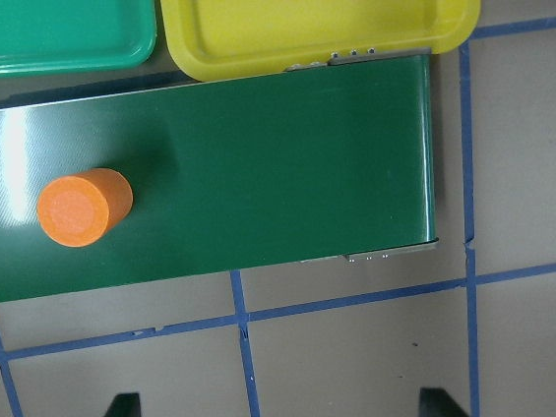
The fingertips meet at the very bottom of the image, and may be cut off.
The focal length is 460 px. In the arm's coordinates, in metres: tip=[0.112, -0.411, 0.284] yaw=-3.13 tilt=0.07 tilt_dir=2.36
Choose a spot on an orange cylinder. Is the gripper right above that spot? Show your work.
Orange cylinder: at (82, 206)
Going straight down, the gripper lands at: (245, 266)
Gap right in the picture ≈ -0.105 m
Gap up in the picture ≈ 0.059 m
Picture right, in the arm's axes = (cos(yaw), sin(yaw)) = (cos(-3.13), sin(-3.13)) = (-1.000, -0.012)
Picture up, in the arm's axes = (-sin(yaw), cos(yaw)) = (0.012, -1.000)
Move = gap right × picture right + gap up × picture up = -0.105 × (-1.000, -0.012) + 0.059 × (0.012, -1.000) = (0.106, -0.058) m
Target = tip + move = (0.112, -0.411) + (0.106, -0.058) = (0.218, -0.469) m
Distance to move = √(0.106² + (-0.058)²) = 0.121 m
Lined up (within 0.02 m)? 0.121 ≥ 0.02, so no
